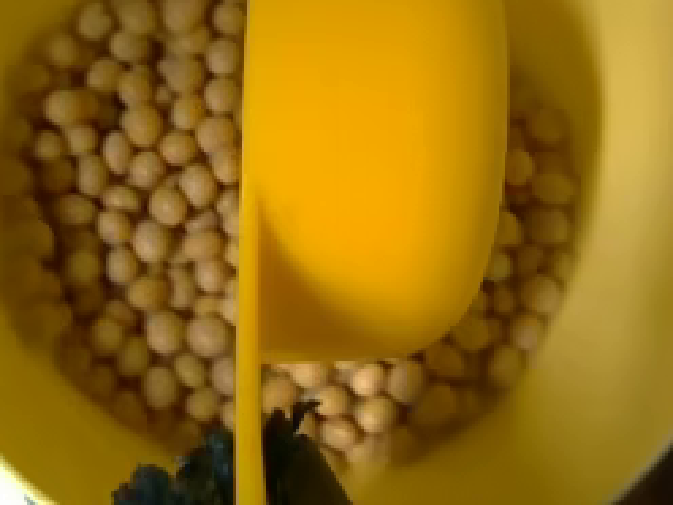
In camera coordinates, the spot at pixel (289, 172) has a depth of 0.09 meters.
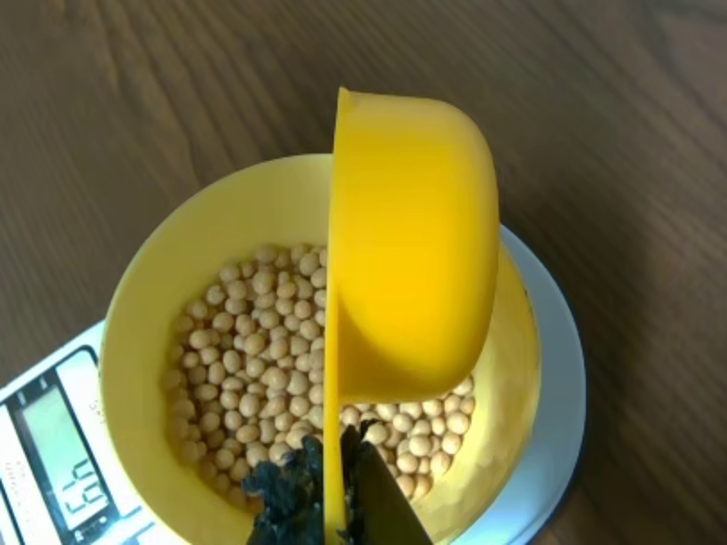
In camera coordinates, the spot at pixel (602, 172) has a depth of 0.27 meters.
